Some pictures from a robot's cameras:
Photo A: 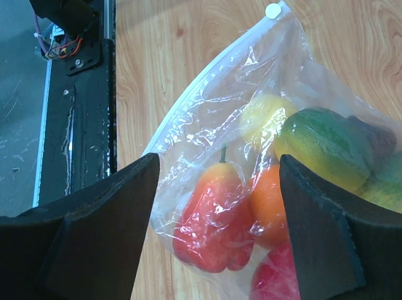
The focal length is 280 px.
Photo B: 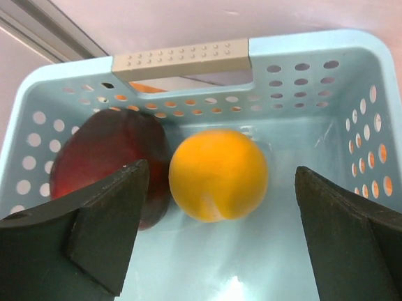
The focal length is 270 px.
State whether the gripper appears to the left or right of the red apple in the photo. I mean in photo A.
left
